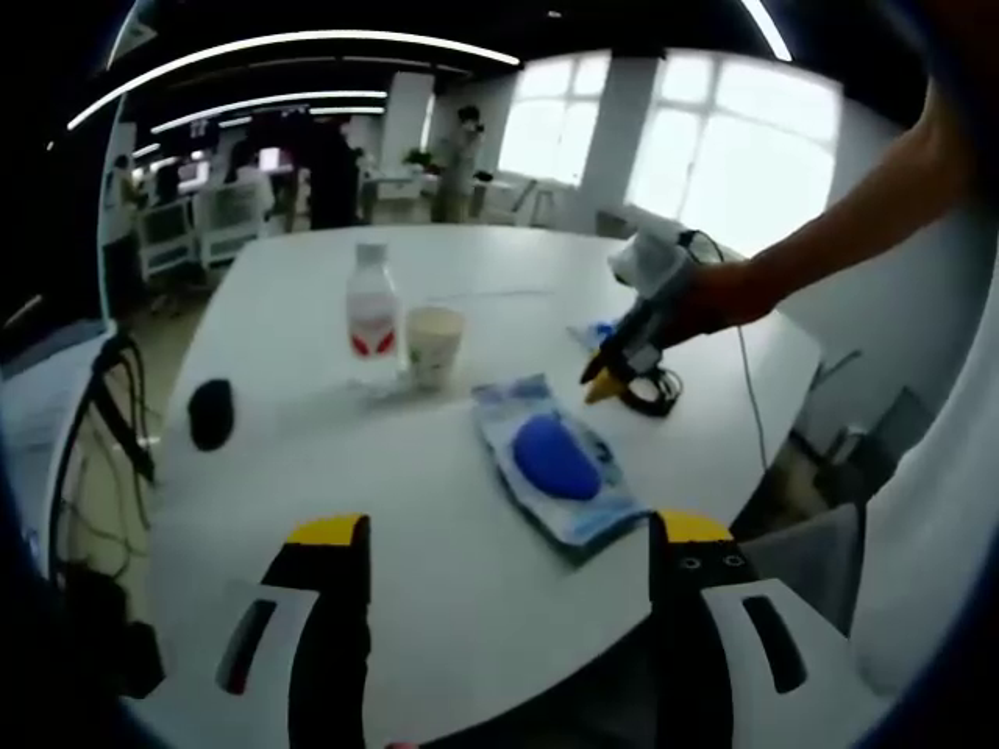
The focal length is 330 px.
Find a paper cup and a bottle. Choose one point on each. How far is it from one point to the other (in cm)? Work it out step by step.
Paper cup: pixel (434, 328), depth ≈ 34.9 cm
Bottle: pixel (372, 303), depth ≈ 28.9 cm
Offset across the image ≈ 5.1 cm
Depth offset = 34.9 − 28.9 = 6.0 cm
Distance = √(offset across the image² + depth offset²) = √(5.1² + 6.0²) = 7.9 cm
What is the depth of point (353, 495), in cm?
25.7
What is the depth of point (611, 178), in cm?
277.3
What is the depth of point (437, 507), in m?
0.269
